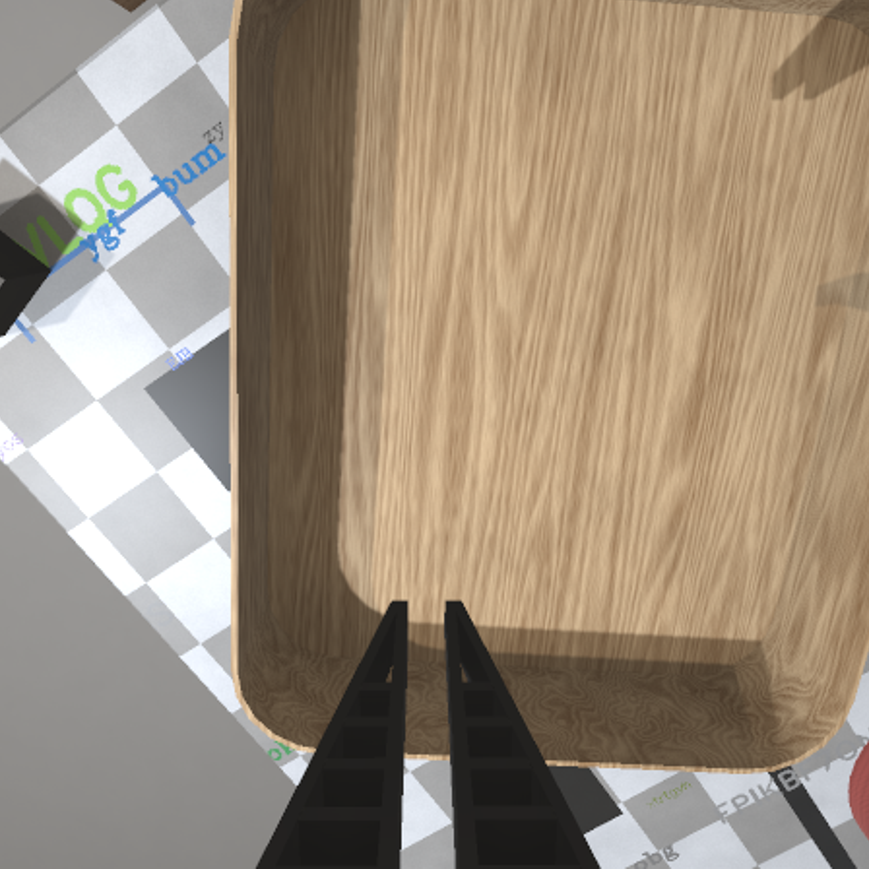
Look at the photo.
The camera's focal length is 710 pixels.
Determine the lateral and vertical displacement of the end effector required to align it with the bin located at 596,321 in the tool frame. Give it in cm. 6.0 cm to the right / 2.4 cm up
Relative to the TCP, is point 152,522 off to the right? (Y/N) N
Does aligning the hand with point 712,544 involve moving right? (Y/N) Y
How far ahead of the fingertips is the bin located at 596,321, measured along the gripper's pointing direction (cm)? 15.7 cm
